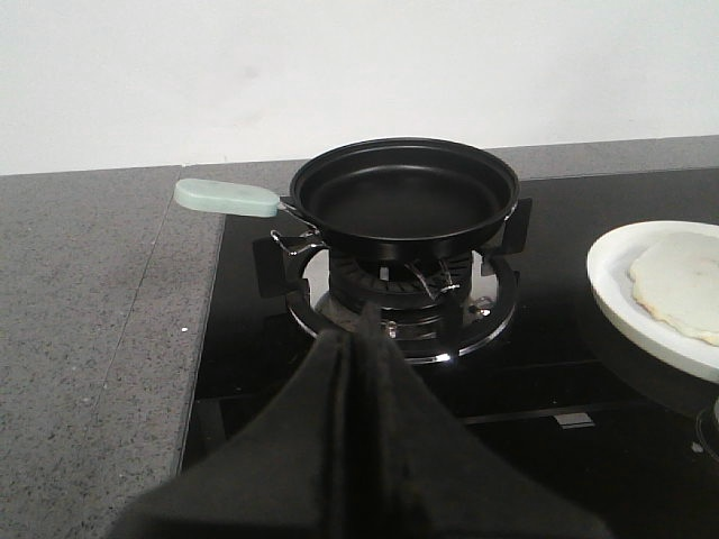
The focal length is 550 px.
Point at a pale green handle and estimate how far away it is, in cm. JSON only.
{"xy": [226, 198], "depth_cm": 33.7}
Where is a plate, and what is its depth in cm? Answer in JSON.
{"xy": [611, 270], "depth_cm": 43.6}
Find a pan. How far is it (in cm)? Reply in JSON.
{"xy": [404, 202], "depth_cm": 43.5}
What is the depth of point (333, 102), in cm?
63.0
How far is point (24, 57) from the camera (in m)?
0.560
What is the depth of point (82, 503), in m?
0.291
